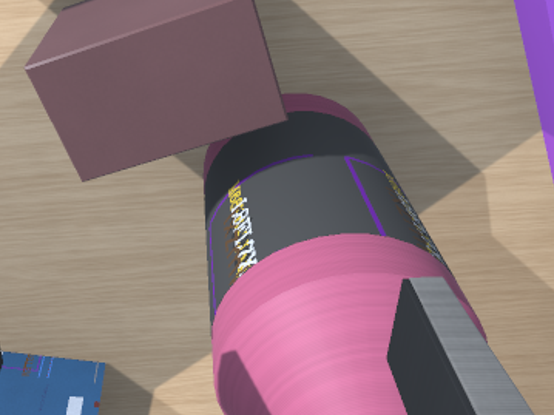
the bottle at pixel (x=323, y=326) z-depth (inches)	5
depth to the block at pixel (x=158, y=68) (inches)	5
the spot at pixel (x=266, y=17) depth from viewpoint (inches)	7
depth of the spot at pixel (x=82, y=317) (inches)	10
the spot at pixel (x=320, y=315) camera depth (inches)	5
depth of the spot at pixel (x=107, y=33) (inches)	5
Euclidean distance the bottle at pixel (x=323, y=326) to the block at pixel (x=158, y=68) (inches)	3
